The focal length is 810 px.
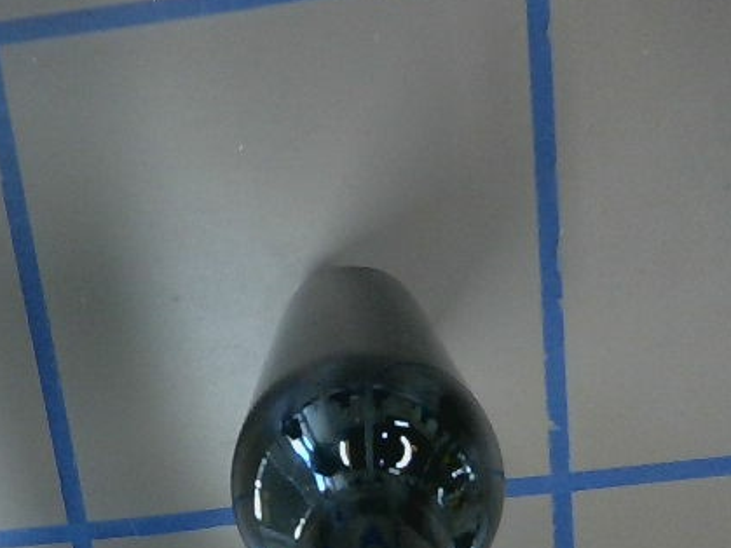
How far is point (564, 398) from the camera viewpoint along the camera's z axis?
0.40m

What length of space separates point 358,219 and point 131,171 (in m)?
0.11

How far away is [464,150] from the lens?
37.8cm

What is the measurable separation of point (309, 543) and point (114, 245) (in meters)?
0.25

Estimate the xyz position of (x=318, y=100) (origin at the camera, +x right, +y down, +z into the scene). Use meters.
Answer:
(-0.022, -0.079, 0.373)

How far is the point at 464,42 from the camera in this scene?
370mm

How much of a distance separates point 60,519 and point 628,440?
293 millimetres

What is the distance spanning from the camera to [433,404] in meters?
0.19

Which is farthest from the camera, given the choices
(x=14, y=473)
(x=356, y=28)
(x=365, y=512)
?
(x=14, y=473)

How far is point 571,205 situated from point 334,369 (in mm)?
221

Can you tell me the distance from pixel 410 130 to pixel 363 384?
0.21m

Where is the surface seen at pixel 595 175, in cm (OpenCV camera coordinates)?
(10.6, -4.5, 38.1)

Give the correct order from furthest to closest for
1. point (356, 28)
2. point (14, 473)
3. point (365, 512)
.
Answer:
point (14, 473), point (356, 28), point (365, 512)

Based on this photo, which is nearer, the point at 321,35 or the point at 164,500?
the point at 321,35

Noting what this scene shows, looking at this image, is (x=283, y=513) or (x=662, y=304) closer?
(x=283, y=513)

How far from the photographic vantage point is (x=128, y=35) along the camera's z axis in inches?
14.46

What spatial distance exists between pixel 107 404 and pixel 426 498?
0.850 feet

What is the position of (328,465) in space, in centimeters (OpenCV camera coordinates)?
(-0.8, 4.3, 18.1)

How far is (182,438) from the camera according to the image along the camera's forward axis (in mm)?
401

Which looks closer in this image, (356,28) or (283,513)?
(283,513)

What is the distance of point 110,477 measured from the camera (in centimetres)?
40.4

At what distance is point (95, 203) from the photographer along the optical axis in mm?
380

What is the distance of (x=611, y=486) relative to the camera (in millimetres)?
407
